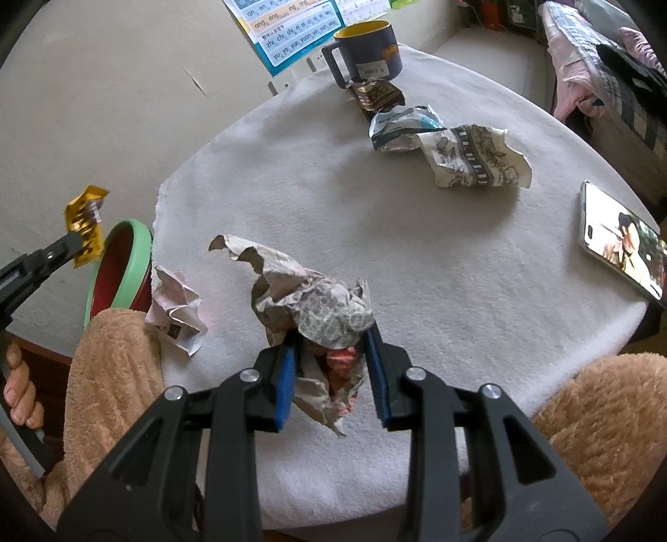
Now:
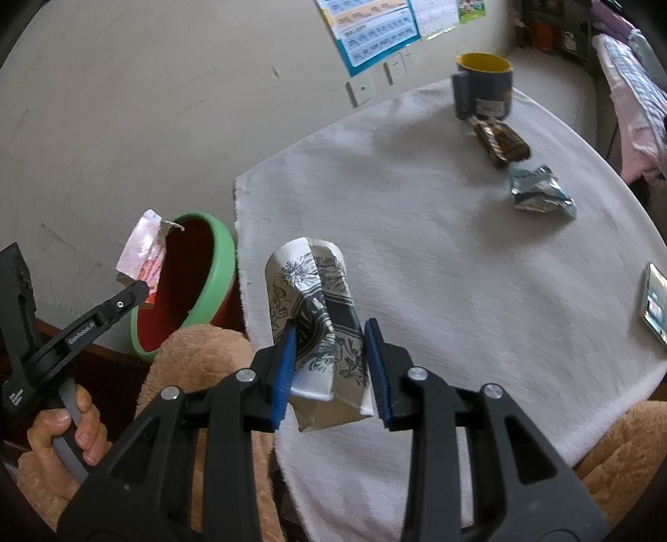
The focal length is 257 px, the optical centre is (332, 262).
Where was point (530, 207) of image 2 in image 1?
[395, 147]
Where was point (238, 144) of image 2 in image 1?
[169, 155]
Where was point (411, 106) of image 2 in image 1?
[303, 89]
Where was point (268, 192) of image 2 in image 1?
[180, 191]
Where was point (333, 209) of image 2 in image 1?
[221, 194]
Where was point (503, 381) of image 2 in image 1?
hidden
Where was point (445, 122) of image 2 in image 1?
[331, 95]
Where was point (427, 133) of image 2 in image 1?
[311, 109]
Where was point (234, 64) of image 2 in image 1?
[158, 83]
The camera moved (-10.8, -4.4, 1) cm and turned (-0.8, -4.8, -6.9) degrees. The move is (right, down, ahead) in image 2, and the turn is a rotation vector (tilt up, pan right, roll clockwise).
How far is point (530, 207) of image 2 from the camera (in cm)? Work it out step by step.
Match in image 1: (395, 147)
Lens distortion: too large to triangulate
Depth by eye ≈ 19.8 cm
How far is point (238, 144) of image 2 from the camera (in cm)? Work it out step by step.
Match in image 1: (169, 155)
Lens distortion: too large to triangulate
Depth by eye ≈ 50.6 cm
